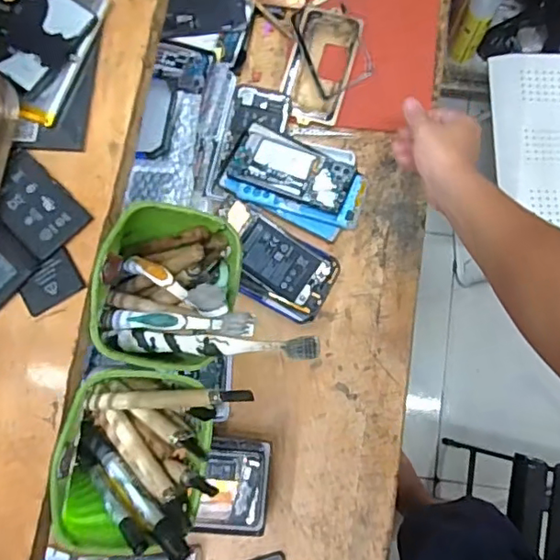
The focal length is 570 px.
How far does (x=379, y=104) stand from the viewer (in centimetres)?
75.4

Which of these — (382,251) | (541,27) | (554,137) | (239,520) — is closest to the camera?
(239,520)

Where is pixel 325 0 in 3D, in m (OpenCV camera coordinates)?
(0.063, -0.383, 0.756)

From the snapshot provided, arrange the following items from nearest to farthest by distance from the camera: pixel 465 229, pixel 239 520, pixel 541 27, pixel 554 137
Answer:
pixel 465 229, pixel 239 520, pixel 554 137, pixel 541 27

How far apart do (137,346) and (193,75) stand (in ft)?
1.45

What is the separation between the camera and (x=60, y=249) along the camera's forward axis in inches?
13.36

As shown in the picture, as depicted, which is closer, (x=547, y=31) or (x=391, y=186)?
(x=391, y=186)

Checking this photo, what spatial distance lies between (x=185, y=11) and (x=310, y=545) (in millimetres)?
679

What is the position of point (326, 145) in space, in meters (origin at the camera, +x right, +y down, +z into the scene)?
(0.063, -0.179, 0.742)

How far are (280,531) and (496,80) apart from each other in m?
0.86

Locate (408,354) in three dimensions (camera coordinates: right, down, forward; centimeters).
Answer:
(16.1, 9.3, 69.7)

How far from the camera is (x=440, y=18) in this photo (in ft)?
2.46

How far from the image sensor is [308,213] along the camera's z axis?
70.3 cm

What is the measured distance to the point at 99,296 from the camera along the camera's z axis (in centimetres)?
34.8

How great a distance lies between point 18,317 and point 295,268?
406 millimetres

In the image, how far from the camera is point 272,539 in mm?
676

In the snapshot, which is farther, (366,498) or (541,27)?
(541,27)

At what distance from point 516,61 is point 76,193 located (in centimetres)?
94.2

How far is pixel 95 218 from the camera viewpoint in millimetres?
345

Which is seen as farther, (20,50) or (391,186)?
(391,186)

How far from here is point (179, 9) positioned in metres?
0.73

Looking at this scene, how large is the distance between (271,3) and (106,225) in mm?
548

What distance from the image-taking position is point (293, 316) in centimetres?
71.0
